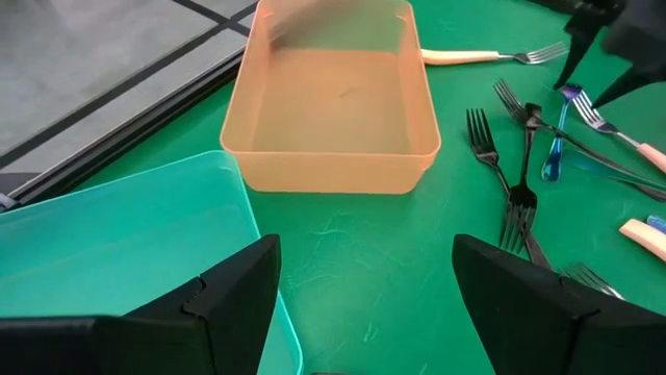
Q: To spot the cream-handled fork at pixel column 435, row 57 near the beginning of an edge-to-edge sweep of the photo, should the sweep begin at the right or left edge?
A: right
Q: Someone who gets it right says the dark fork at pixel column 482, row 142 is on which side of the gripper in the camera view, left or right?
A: right
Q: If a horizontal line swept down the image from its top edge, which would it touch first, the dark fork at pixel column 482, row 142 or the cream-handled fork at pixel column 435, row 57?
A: the cream-handled fork
